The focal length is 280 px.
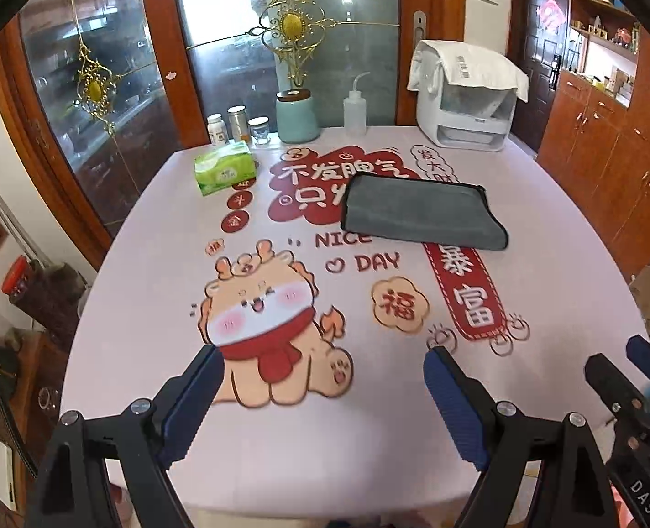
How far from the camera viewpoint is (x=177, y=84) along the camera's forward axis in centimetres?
61.3

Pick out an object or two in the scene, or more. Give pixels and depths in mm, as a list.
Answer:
- teal canister [296, 116]: 647 mm
- white appliance [464, 111]: 591 mm
- table [550, 284]: 380 mm
- squeeze bottle [355, 111]: 674 mm
- cartoon dragon [272, 325]: 370 mm
- green tissue pack [224, 168]: 555 mm

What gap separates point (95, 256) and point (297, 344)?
1.32 meters

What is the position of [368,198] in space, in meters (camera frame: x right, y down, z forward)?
(0.082, -0.123, 0.512)

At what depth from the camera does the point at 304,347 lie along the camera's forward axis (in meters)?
0.35

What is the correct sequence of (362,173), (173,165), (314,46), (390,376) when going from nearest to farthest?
(390,376)
(362,173)
(314,46)
(173,165)

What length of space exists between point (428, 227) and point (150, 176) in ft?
3.27

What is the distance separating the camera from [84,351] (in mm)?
337

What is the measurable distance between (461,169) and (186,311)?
2.184 ft

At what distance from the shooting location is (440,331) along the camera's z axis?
34.9cm

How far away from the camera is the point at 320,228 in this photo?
0.49 metres

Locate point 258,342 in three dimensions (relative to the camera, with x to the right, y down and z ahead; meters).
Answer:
(-0.088, 0.103, 0.354)

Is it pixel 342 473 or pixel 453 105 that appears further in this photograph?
pixel 453 105

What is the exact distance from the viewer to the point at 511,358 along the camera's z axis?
0.31m

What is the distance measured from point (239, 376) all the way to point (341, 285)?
0.627 feet

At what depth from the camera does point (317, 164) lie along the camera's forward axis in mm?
633

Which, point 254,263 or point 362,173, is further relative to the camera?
point 362,173

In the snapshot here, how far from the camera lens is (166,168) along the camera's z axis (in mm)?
704
